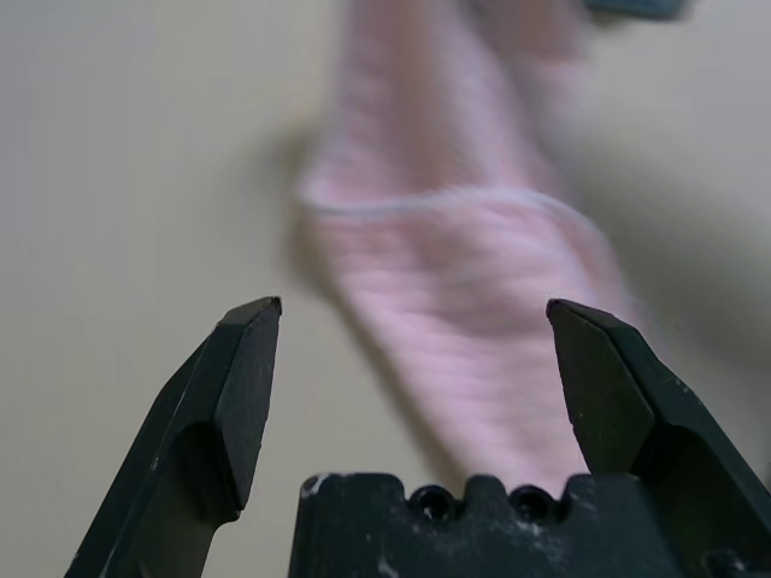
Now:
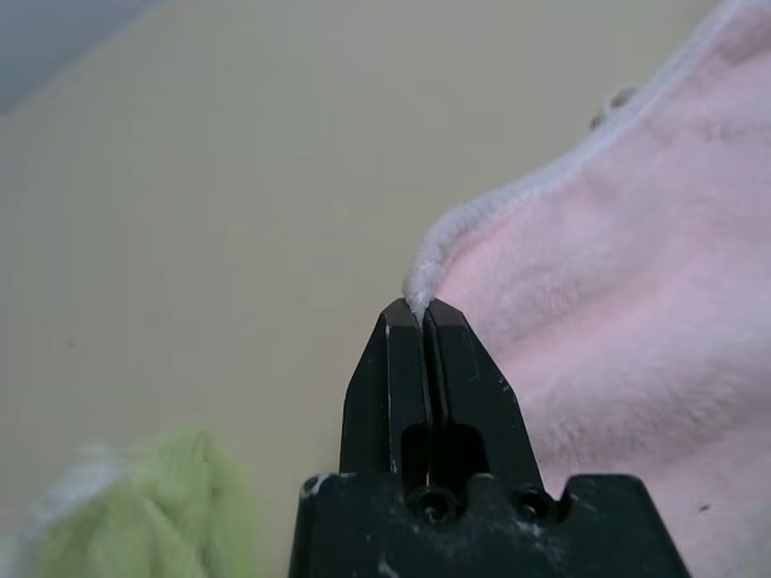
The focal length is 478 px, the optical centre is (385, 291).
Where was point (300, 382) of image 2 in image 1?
[24, 505]
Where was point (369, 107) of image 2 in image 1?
[117, 210]
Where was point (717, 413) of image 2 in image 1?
hidden
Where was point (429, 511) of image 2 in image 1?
on the gripper
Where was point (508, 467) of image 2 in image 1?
on the gripper
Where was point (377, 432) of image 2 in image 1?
on the gripper
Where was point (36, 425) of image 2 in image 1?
out of view
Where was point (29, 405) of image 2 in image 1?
out of view
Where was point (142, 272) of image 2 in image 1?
out of view
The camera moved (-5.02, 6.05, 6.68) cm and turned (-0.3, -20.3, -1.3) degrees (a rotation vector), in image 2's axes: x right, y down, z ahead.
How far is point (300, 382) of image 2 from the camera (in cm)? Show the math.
Same point in image 1: (24, 505)
Lens distortion: small
With the camera's turn undone = (24, 505) rotated by (0.3, 20.3, 1.3) degrees = (238, 461)
Shift in y = 461 − 382 = 79 px
Pixels from centre = 461 − 291 = 170 px
Depth = (focal length × move down − pixels from centre × move ahead) ÷ shift = (478 × 6.05 − 170 × 6.68) ÷ 79 = (2891.9 − 1135.6) ÷ 79 = 1756.3 ÷ 79 = 22.2 cm
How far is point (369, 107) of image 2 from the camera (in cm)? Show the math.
Same point in image 1: (117, 210)
Lens distortion: small
With the camera's turn undone = (117, 210) rotated by (0.3, 20.3, 1.3) degrees = (311, 213)
Shift in y = 213 − 107 = 106 px
Pixels from centre = 213 − 291 = -78 px
Depth = (focal length × move down − pixels from centre × move ahead) ÷ shift = (478 × 6.05 − (-78) × 6.68) ÷ 106 = (2891.9 − (-521.04)) ÷ 106 = 3412.94 ÷ 106 = 32.2 cm
